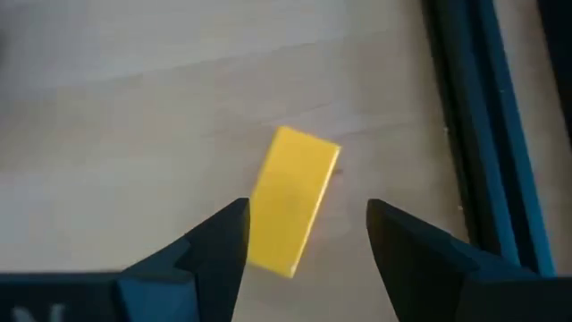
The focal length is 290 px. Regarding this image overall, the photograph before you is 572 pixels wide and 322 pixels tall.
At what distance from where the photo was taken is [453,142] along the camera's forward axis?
0.449 feet

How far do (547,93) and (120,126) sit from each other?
208mm

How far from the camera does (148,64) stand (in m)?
0.152

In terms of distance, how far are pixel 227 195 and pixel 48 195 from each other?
0.309 feet

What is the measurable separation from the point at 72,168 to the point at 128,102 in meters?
0.045

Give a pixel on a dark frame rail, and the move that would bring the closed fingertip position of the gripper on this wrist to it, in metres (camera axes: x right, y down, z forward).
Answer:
[478,134], offset (0.075, -0.029, 0.018)

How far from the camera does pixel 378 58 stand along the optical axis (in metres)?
0.145

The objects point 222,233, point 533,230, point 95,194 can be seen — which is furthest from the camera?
point 95,194

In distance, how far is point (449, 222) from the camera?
13.4 centimetres

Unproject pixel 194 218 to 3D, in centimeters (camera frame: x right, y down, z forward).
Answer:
(-4.5, 3.0, 14.2)

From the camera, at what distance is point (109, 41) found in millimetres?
154

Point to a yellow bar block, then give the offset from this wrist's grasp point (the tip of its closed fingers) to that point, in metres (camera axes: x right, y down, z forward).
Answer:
(292, 199), offset (-0.007, -0.001, 0.017)

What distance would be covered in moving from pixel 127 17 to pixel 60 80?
0.162 ft

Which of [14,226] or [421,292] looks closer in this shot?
[421,292]

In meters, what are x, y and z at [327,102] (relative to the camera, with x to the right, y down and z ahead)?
(0.021, -0.028, 0.144)

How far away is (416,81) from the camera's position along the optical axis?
0.142 metres

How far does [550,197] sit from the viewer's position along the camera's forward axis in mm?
125

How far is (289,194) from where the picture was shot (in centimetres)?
12.6

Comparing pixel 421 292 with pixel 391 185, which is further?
pixel 391 185
